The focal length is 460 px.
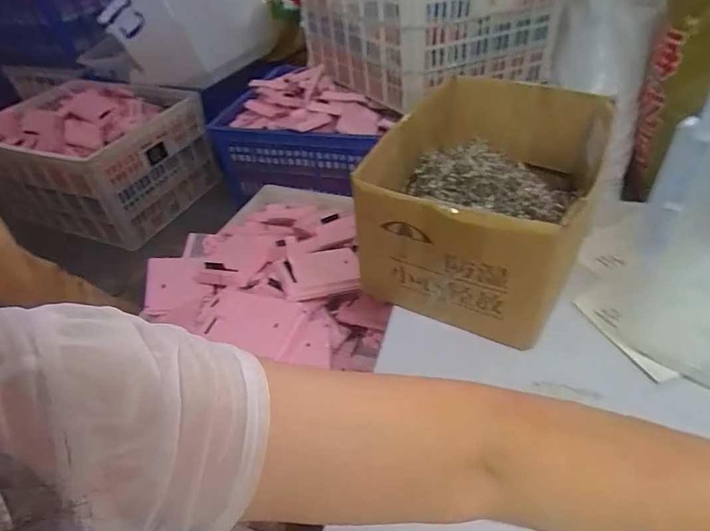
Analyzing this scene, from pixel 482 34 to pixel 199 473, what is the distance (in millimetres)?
1503

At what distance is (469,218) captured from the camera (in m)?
0.443

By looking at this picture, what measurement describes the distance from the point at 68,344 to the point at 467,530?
35.7 centimetres

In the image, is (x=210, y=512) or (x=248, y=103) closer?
(x=210, y=512)

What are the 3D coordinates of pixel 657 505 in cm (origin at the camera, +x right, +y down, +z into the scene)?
(17.3, 13.7, 26.4)

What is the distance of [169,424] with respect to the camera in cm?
18.9

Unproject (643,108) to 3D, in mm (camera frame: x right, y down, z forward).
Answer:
(966, -526, 1543)

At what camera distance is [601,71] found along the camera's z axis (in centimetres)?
160.2

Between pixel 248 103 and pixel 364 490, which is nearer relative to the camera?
pixel 364 490

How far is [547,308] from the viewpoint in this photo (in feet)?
1.552

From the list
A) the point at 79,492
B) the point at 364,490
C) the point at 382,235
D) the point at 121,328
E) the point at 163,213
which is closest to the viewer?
the point at 79,492

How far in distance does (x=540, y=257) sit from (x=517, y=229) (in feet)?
0.118

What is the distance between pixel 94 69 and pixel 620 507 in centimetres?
268.0

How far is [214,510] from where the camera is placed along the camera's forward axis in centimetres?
21.2

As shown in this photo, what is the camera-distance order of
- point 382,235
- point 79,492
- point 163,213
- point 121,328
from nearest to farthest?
point 79,492
point 121,328
point 382,235
point 163,213

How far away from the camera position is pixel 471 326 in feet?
1.781

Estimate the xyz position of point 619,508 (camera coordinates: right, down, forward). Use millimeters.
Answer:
(155, 142, 270)

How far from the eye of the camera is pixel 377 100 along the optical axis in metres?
1.644

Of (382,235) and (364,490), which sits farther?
(382,235)

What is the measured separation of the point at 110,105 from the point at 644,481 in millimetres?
2165

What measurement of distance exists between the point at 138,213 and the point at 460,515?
6.174ft

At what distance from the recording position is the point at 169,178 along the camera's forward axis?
196.6 centimetres

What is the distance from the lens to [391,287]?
572 mm
